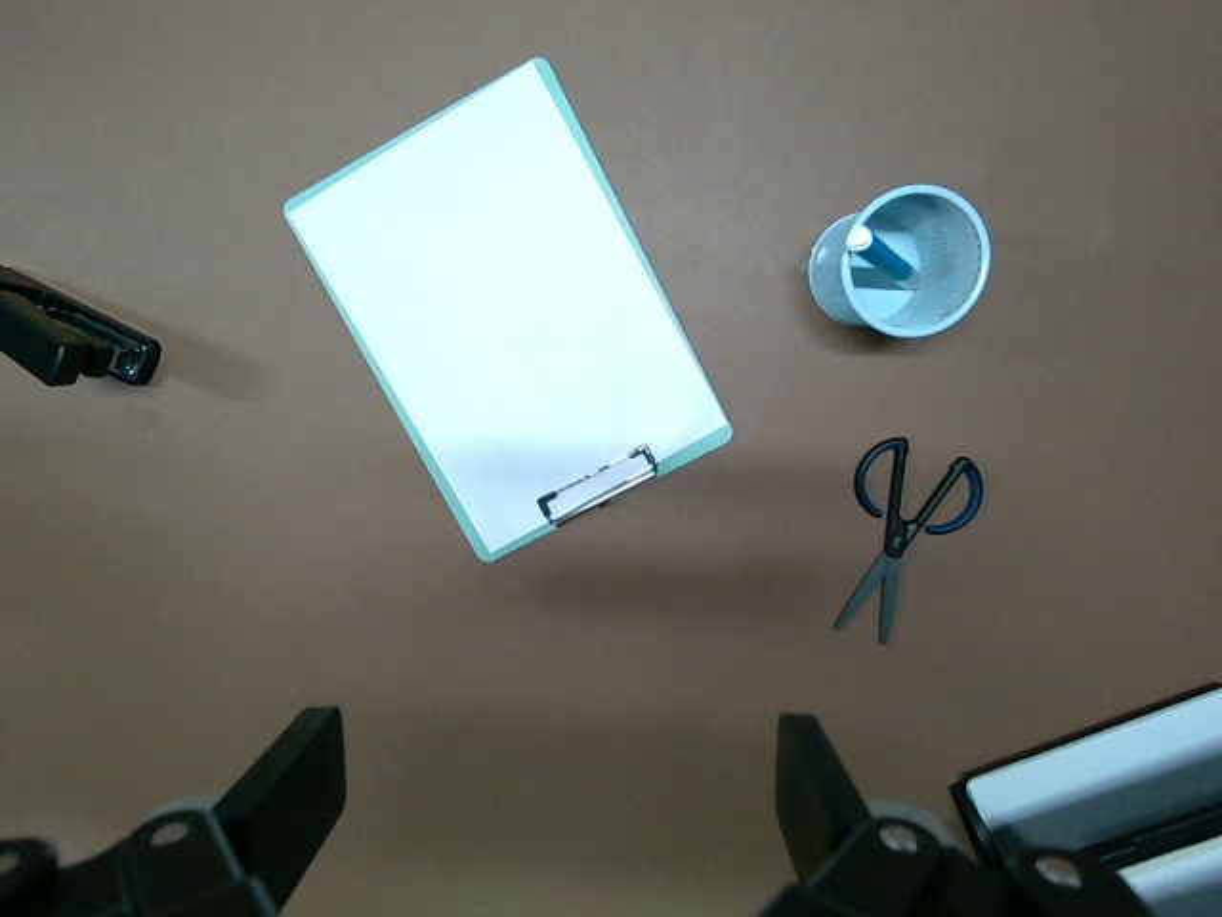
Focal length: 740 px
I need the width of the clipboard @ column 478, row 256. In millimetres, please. Roughly 219 mm
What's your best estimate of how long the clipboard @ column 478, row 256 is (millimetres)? Roughly 308 mm
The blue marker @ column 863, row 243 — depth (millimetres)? Roughly 425 mm
